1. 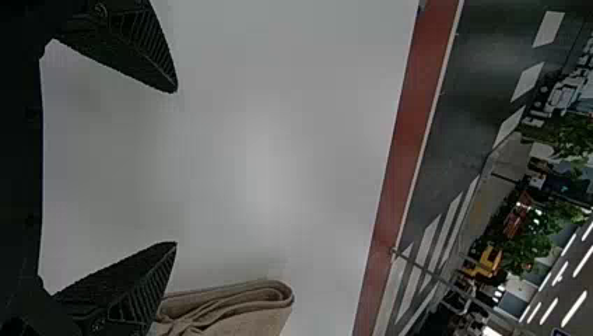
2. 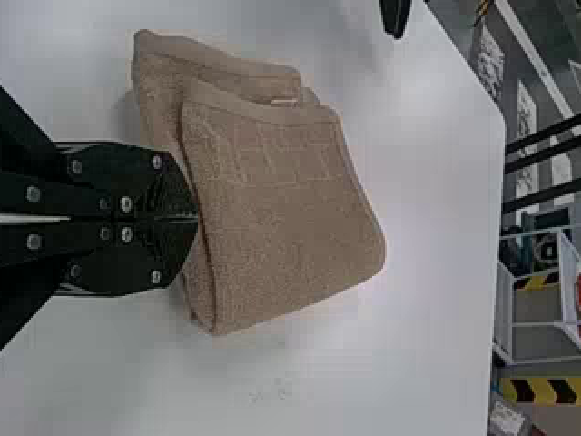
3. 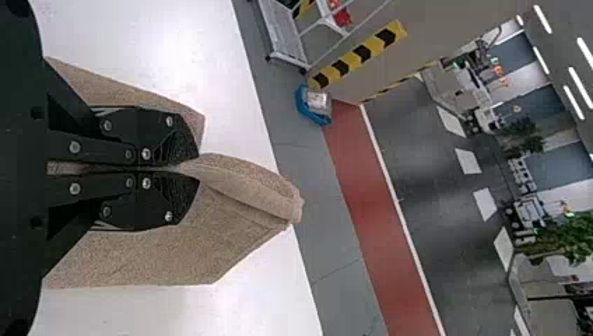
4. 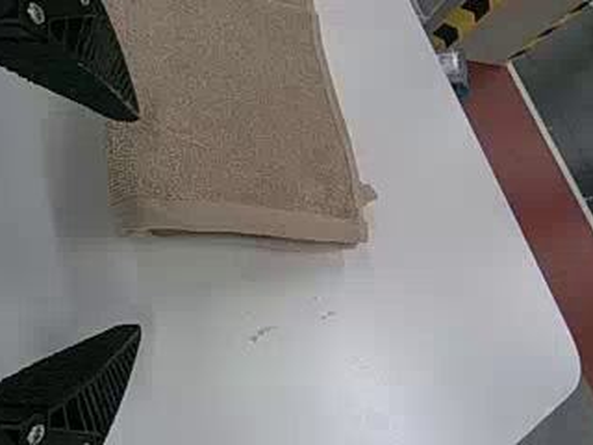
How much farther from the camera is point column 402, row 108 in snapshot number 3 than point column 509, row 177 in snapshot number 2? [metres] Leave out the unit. 1.36
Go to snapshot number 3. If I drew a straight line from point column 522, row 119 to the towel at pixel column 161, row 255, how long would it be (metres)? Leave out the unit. 13.82
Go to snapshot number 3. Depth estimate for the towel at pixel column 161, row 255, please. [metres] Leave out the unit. 0.29
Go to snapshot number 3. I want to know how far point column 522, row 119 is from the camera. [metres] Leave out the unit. 11.16
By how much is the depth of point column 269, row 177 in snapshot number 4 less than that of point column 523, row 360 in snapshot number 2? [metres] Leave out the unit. 1.70
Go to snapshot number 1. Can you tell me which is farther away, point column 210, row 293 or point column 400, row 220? point column 400, row 220
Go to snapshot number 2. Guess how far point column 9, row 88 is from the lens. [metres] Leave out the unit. 0.25
